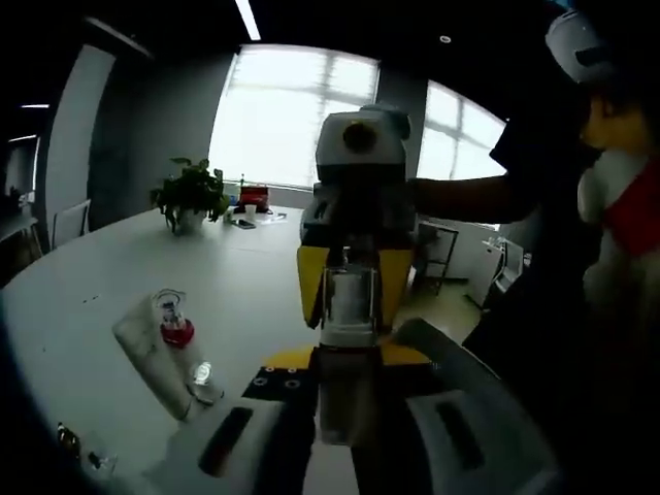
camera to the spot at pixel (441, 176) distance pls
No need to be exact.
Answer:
The spot at pixel (441, 176) sits about 2.5 meters away.
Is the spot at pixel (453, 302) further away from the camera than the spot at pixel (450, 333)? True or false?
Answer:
True
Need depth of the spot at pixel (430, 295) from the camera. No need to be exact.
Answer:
Somewhere near 2.3 meters.
